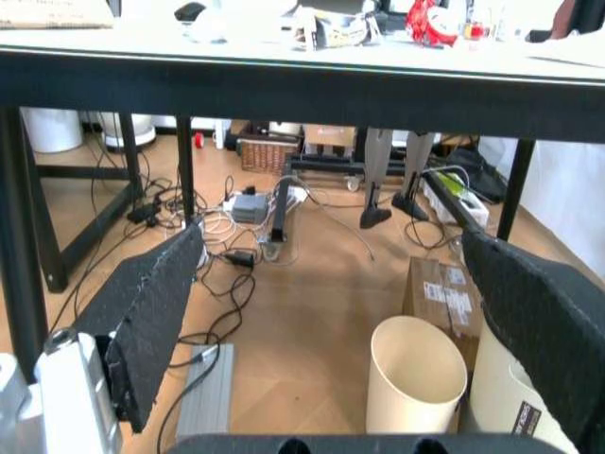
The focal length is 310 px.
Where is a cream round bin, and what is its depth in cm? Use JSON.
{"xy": [417, 387], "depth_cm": 85.2}
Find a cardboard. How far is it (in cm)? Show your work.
Pixel: (318, 134)
Edges: (306, 134), (355, 137)
Span in pixels = sqrt((355 - 306)**2 + (137 - 134)**2) = 49 px
True span ~ 33.9 cm
Depth = focal length * true span / span in pixels = 310 * 33.9 / 49 = 214.5 cm
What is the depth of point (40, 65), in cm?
29.2
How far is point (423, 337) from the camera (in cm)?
83.1
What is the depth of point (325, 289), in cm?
133.9
